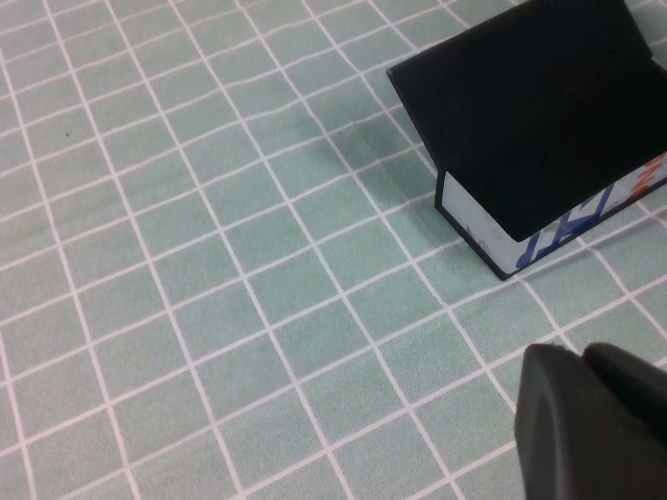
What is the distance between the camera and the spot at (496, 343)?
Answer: The depth is 33.6 centimetres.
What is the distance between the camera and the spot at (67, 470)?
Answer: The depth is 32.2 centimetres.
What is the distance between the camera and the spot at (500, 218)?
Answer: The depth is 33.7 centimetres.
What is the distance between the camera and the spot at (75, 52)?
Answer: The depth is 50.2 centimetres.
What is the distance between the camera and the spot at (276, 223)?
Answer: The depth is 39.4 centimetres.
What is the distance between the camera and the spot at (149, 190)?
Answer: The depth is 41.8 centimetres.
